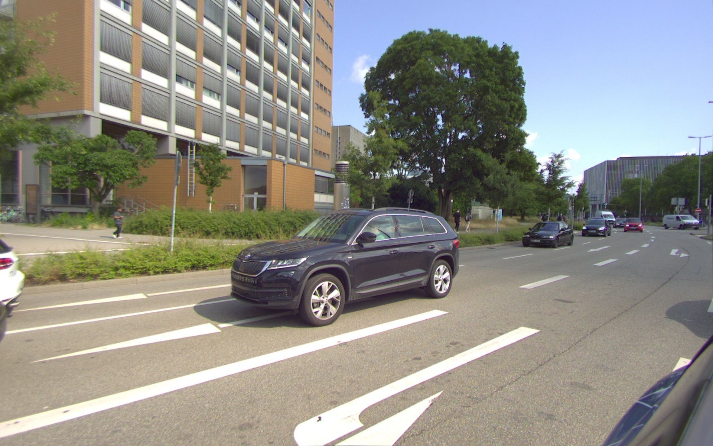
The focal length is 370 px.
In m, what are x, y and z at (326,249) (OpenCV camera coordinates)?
(-0.36, 0.42, 5.20)

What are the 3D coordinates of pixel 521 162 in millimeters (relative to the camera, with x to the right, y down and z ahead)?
(16348, -5155, 35505)

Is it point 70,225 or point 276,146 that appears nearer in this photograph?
point 70,225

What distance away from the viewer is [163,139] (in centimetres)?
3228

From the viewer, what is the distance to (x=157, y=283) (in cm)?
831

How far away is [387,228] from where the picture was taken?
21.0ft

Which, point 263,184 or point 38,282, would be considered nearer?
point 38,282

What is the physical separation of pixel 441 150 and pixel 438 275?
26764 mm

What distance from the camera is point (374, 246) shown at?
5.86 metres

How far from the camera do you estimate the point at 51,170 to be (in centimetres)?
2290

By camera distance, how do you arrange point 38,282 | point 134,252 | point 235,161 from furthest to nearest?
point 235,161, point 134,252, point 38,282

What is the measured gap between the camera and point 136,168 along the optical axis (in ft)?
81.3

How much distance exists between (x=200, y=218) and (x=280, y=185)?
9177mm

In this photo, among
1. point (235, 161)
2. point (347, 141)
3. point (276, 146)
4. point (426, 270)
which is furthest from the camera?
point (276, 146)

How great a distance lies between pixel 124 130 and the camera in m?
25.1

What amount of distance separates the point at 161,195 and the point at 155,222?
33.7ft

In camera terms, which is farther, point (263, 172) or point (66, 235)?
point (263, 172)

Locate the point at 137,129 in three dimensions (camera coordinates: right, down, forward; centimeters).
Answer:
(-1761, -705, 3034)

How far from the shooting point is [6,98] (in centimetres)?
744

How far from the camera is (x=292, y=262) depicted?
498 centimetres

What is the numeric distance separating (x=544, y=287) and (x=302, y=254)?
18.9ft

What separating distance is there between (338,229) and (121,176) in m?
21.9

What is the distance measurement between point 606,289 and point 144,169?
3070 cm
